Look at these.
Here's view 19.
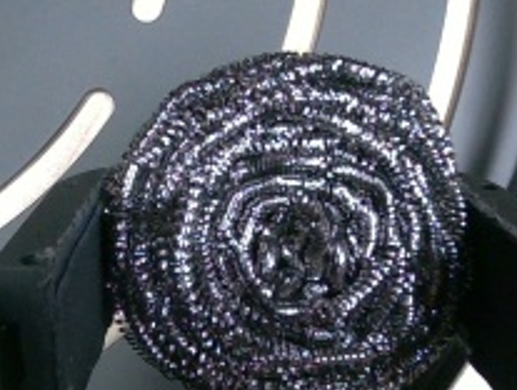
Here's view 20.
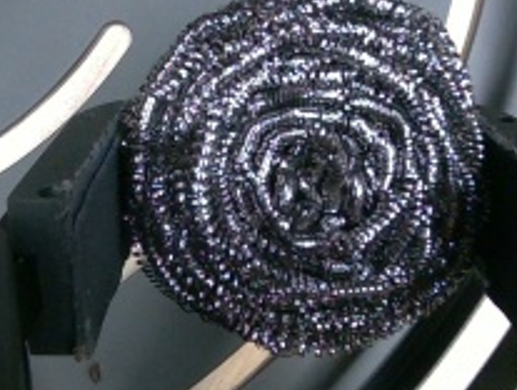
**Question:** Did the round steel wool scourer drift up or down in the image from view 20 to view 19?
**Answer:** down

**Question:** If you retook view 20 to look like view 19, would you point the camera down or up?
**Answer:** up

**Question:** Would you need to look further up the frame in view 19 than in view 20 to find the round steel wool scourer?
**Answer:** no

